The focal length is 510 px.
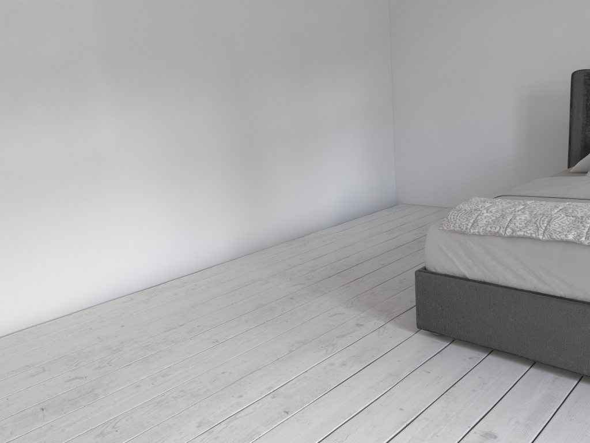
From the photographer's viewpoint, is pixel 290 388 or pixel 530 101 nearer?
pixel 290 388

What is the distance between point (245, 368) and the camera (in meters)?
2.19

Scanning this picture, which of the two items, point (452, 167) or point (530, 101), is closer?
point (530, 101)

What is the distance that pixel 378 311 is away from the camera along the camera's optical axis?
2.66 metres

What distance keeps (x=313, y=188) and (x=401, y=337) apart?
226 cm

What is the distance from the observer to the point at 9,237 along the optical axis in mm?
2771

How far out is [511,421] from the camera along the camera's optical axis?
1707 millimetres

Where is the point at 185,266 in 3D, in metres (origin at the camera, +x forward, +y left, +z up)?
(3.59, 0.77, -0.33)

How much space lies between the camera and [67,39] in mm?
2882

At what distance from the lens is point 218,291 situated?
317cm

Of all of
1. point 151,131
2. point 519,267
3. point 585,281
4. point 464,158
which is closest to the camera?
point 585,281

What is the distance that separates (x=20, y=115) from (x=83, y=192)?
54 cm

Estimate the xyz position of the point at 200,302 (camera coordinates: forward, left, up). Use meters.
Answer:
(3.00, 0.56, -0.49)

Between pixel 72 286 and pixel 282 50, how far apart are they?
2.34 m

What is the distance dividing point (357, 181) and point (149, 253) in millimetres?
2237

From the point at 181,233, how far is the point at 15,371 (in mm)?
1434

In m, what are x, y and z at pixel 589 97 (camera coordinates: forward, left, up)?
(3.47, -2.00, 0.83)

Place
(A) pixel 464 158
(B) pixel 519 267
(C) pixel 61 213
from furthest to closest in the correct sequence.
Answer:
(A) pixel 464 158, (C) pixel 61 213, (B) pixel 519 267

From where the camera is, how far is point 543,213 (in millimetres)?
1993

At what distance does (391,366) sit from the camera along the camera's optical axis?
212 cm

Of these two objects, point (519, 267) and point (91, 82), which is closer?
point (519, 267)

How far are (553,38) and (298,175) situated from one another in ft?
7.44

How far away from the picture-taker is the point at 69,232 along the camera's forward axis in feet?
9.83
